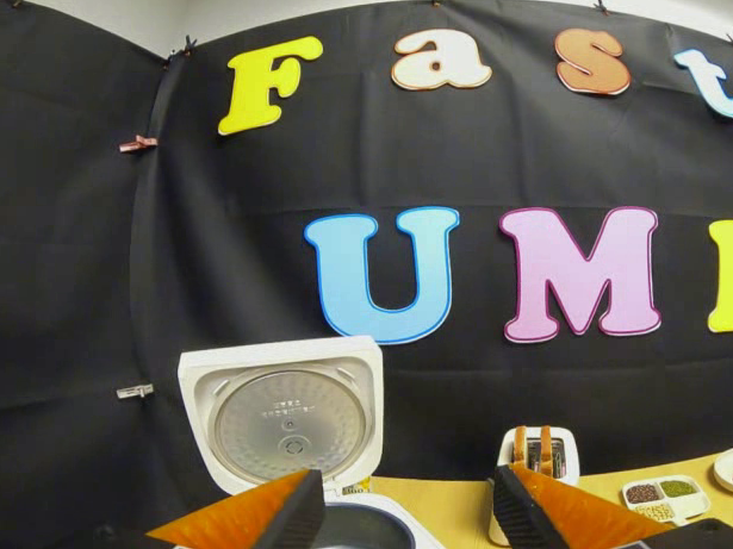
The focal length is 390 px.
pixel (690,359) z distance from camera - 60 cm.
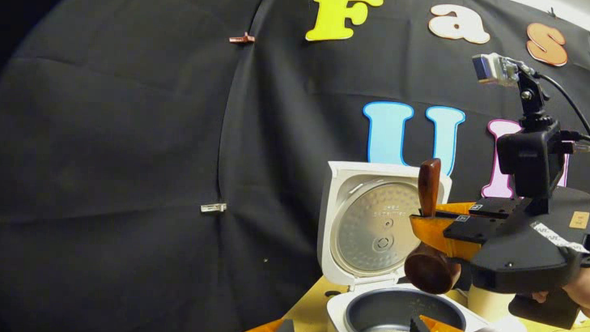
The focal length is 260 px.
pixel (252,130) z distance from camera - 95 cm.
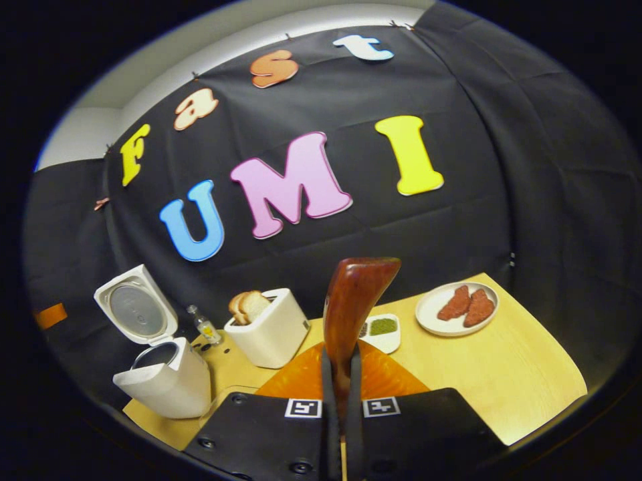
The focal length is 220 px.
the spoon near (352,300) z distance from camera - 10 cm.
